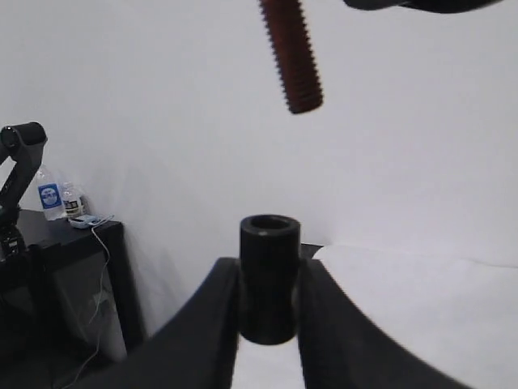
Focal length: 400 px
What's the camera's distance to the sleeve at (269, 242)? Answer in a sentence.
The sleeve at (269, 242) sits 105 mm from the camera.
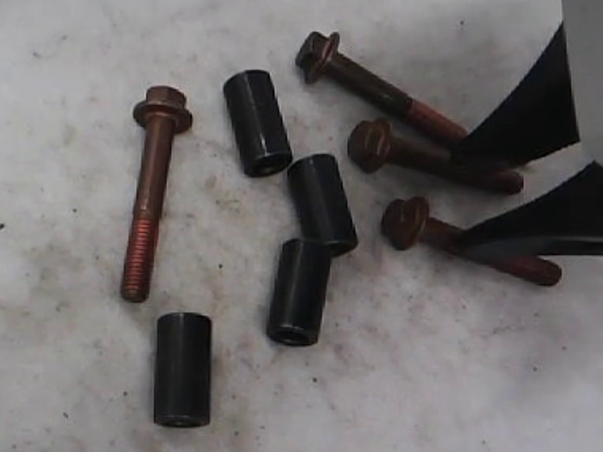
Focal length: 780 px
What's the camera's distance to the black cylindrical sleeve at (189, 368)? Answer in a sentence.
The black cylindrical sleeve at (189, 368) sits 238 mm from the camera.
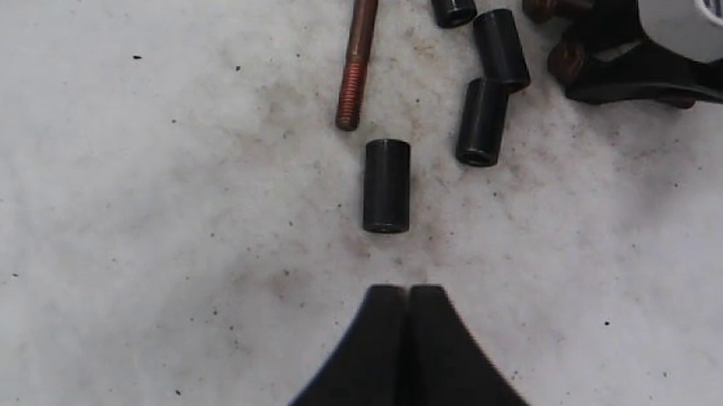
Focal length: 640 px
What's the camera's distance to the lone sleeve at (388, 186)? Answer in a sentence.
The lone sleeve at (388, 186) sits 237 mm from the camera.
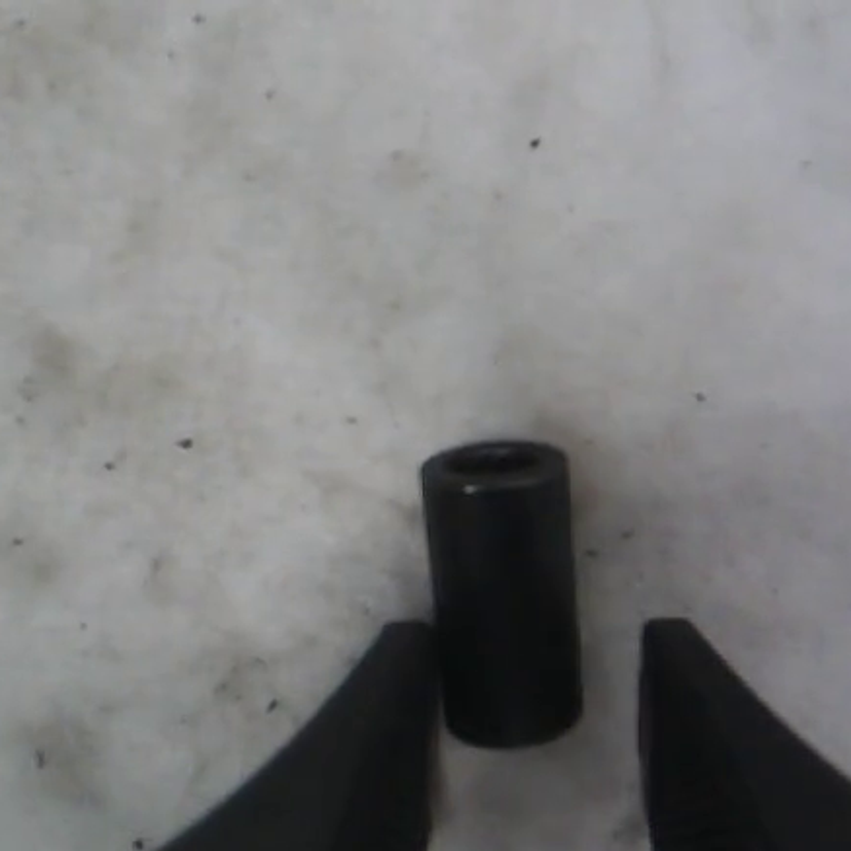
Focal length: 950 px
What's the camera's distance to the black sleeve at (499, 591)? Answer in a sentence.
The black sleeve at (499, 591) sits 110 mm from the camera.
